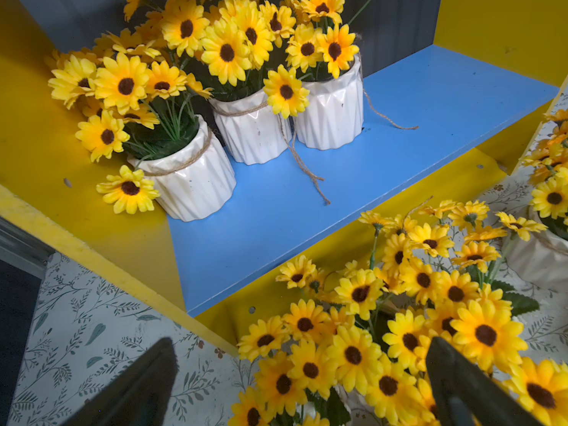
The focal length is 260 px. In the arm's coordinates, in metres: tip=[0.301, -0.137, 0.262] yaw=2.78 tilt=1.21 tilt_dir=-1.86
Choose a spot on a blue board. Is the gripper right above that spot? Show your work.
Blue board: at (441, 90)
Where the gripper would land: (325, 393)
Error right in the picture ≈ 0.185 m
Error up in the picture ≈ 0.328 m
Picture right, in the arm's axes = (cos(yaw), sin(yaw)) = (cos(2.78), sin(2.78)) = (-0.935, 0.354)
Picture up, in the arm's axes = (-sin(yaw), cos(yaw)) = (-0.354, -0.935)
Move = error right * picture right + error up * picture up = 0.185 * (-0.935, 0.354) + 0.328 * (-0.354, -0.935) = (-0.289, -0.241) m
Target = tip + move = (0.301, -0.137) + (-0.289, -0.241) = (0.012, -0.378) m
Distance to move = sqrt((-0.289)^2 + (-0.241)^2) = 0.376 m
Lined up (within 0.02 m)? 0.376 >= 0.02, so no
